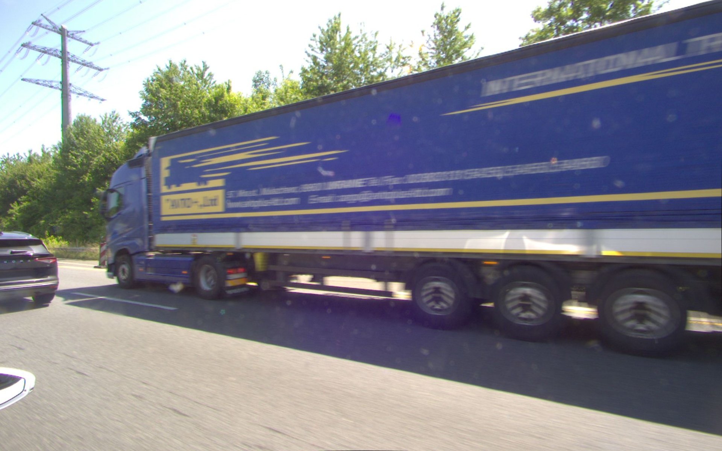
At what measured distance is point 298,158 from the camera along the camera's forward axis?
728 centimetres

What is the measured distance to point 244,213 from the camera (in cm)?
808

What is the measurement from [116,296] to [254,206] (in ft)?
14.8

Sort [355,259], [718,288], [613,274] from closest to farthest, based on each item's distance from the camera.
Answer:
[718,288] < [613,274] < [355,259]

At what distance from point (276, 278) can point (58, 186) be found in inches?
2150

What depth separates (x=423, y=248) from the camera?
19.2 ft

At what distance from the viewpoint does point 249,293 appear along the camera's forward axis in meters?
8.40

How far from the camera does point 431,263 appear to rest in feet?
20.8

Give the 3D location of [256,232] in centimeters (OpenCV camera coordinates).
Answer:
(-224, 0, 787)

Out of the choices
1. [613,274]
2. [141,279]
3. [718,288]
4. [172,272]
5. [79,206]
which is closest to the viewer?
[718,288]

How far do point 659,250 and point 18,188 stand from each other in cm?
6966

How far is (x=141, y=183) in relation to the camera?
411 inches

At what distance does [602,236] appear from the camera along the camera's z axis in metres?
4.83

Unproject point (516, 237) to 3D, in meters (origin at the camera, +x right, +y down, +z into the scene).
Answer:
(2.29, 0.07, 5.46)

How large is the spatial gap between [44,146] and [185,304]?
7057 centimetres

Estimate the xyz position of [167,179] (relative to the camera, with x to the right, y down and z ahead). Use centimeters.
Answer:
(-504, -133, 958)

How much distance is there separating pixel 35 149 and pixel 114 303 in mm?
75735

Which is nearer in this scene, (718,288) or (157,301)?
(718,288)

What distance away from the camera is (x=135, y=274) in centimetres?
1048

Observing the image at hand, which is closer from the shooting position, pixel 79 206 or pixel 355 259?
pixel 355 259

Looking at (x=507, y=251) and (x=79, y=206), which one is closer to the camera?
(x=507, y=251)

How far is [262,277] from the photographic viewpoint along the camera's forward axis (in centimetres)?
891

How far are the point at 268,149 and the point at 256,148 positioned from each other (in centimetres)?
33
